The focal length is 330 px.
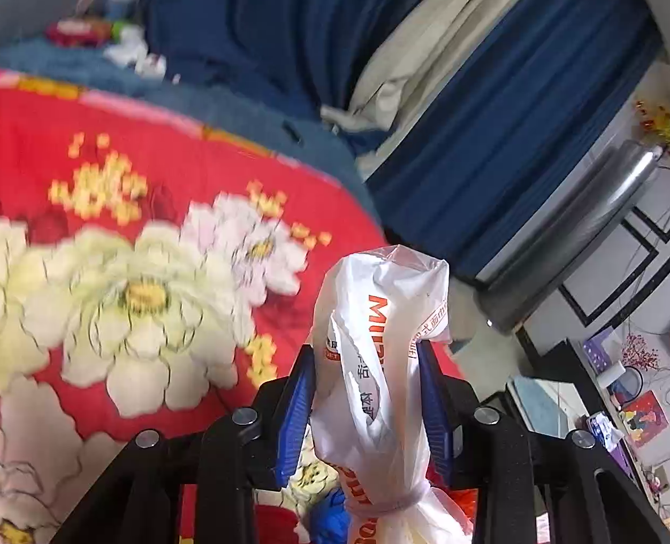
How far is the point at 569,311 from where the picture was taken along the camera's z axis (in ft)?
6.59

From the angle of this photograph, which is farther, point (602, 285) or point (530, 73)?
point (602, 285)

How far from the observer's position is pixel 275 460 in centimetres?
6.3

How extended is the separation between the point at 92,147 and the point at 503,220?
218.6cm

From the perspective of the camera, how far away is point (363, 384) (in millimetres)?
95

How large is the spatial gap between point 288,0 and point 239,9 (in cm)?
22.7

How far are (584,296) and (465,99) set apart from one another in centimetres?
166.1

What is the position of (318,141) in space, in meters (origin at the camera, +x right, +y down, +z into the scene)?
(-0.066, -0.472, 1.129)

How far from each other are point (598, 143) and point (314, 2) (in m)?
2.08

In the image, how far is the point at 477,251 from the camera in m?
2.12

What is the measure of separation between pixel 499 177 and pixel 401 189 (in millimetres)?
650

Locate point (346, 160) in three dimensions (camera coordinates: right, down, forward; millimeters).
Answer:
(37, -401, 1142)

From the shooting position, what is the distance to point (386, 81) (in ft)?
4.20

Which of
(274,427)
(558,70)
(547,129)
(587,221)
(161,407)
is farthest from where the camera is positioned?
(587,221)

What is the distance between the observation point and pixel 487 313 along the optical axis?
7.422 ft

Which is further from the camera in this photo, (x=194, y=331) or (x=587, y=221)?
(x=587, y=221)

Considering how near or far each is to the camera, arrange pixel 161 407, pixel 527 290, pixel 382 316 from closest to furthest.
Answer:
pixel 382 316, pixel 161 407, pixel 527 290

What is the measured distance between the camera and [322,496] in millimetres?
186

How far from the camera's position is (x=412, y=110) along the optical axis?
54.67 inches

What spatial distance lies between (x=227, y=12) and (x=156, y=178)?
1185 mm

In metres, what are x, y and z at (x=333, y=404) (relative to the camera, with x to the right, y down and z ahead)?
(-0.001, 0.042, 0.100)

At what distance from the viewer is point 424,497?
0.285 ft

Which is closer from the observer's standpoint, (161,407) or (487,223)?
(161,407)
